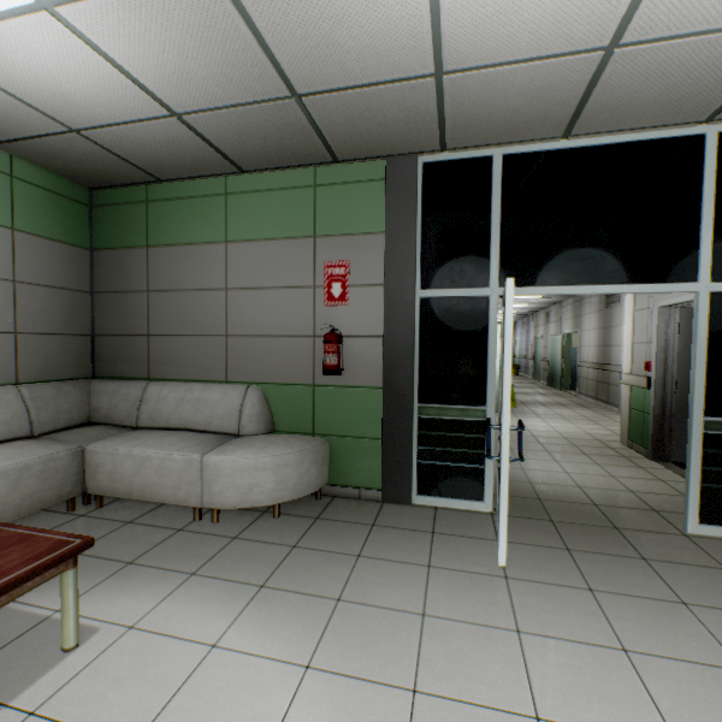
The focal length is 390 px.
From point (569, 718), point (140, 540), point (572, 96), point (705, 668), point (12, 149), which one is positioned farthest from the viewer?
point (12, 149)

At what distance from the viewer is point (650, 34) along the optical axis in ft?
7.21

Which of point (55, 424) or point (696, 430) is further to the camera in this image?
point (55, 424)

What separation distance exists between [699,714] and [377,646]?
4.49 ft

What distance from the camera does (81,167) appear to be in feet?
12.8

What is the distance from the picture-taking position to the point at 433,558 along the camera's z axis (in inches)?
108

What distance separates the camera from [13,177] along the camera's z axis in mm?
3690

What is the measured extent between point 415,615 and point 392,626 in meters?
0.16

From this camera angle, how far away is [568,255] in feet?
11.0

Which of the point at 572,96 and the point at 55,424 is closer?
the point at 572,96

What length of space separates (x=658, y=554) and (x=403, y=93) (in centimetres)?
382

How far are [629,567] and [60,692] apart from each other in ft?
10.9

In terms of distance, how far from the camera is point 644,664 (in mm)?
1849

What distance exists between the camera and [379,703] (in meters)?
1.62

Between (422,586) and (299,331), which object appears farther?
(299,331)

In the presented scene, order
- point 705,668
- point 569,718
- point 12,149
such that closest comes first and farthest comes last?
point 569,718, point 705,668, point 12,149

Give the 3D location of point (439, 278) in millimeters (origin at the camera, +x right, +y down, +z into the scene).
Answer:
(739, -774, 3627)

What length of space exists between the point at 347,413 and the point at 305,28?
9.60 feet

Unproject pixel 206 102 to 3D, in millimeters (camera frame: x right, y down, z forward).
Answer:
(-1140, -1901, 2840)

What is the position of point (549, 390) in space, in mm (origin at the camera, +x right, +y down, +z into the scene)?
(6879, 1079, 14118)

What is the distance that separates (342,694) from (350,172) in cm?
390

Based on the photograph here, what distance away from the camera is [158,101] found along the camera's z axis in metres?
2.85

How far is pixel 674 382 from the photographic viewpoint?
520 cm
